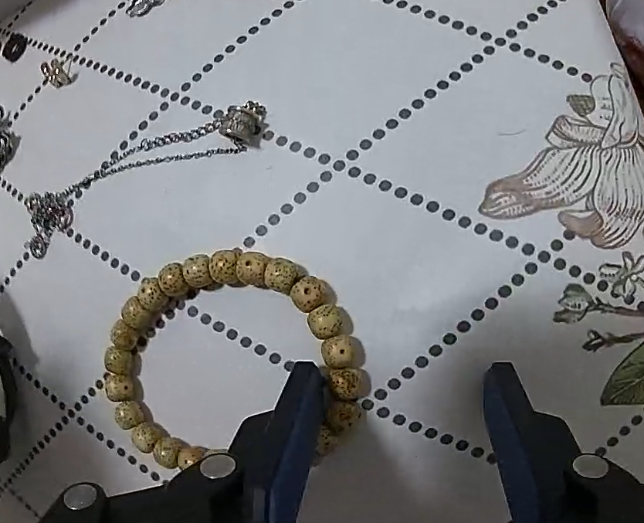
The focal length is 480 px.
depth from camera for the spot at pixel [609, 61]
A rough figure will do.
Around 12 centimeters.
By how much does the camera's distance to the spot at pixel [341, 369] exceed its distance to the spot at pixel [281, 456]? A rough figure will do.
Around 4 centimeters.
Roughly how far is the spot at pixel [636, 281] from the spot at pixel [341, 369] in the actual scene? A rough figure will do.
Around 9 centimeters.
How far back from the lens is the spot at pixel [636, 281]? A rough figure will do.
Around 11 centimeters.
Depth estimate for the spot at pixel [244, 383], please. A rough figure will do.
Around 14 centimeters.
